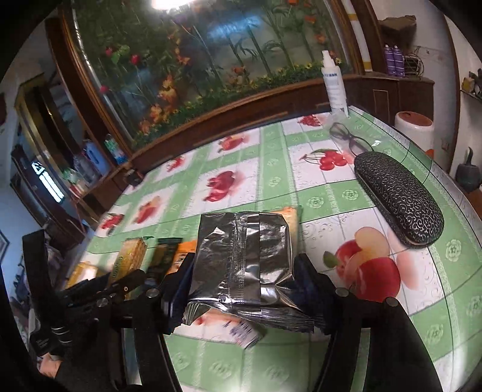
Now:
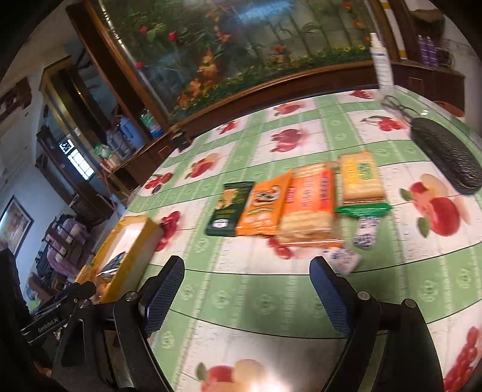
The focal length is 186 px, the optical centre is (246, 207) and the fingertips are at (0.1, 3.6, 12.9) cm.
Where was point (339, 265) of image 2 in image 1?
[236, 341]
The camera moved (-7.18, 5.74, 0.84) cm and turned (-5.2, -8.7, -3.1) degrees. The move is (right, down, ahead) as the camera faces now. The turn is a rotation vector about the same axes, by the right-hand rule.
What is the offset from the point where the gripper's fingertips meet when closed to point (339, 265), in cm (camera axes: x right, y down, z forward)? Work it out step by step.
In image 1: (236, 341)
Lens distortion: too large to triangulate
Depth by eye ≈ 13.6 cm
Right of the camera ≈ 7.8 cm
Down from the camera ≈ 4.8 cm
From the fingertips = (right, down, depth) − fingertips = (7.8, 4.8, 13.6) − (0.1, 3.6, 12.9) = (7.7, 1.2, 0.7) cm
If I closed now, would that point be between the fingertips? no
